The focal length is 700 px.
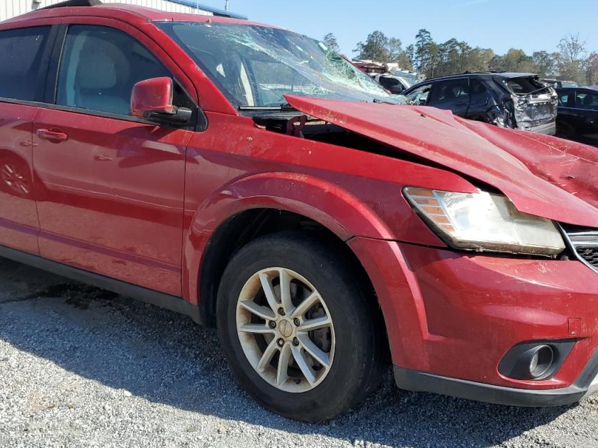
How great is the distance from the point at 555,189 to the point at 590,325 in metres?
0.60

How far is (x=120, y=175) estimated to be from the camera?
342cm

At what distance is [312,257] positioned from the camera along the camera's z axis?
9.13 ft

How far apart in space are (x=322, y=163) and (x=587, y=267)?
106 cm

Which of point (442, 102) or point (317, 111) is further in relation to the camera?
point (442, 102)

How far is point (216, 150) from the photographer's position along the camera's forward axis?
309 cm

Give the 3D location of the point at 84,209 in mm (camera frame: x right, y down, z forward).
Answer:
(-1121, -78, 3627)

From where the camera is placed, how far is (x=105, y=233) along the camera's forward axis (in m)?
3.55

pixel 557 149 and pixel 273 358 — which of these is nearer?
pixel 273 358

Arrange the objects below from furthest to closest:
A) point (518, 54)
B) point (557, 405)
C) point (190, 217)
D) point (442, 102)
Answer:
point (518, 54)
point (442, 102)
point (190, 217)
point (557, 405)

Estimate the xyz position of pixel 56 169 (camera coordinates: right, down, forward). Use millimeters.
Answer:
(-1310, -295, 3733)

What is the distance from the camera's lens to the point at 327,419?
9.43ft

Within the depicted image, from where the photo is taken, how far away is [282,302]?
292cm

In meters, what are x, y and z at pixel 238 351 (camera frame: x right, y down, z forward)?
(-0.27, 0.56, 3.08)

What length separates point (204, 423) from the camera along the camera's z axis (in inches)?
116

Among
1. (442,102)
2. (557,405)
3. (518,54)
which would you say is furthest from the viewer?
(518,54)

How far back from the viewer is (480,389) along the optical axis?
2.61 meters

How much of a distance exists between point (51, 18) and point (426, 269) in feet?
9.11

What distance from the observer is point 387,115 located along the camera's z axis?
3.27 metres

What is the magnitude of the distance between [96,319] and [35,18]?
6.09 ft

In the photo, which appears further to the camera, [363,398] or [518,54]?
[518,54]

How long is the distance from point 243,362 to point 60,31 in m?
2.21

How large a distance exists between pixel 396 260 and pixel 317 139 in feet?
2.61
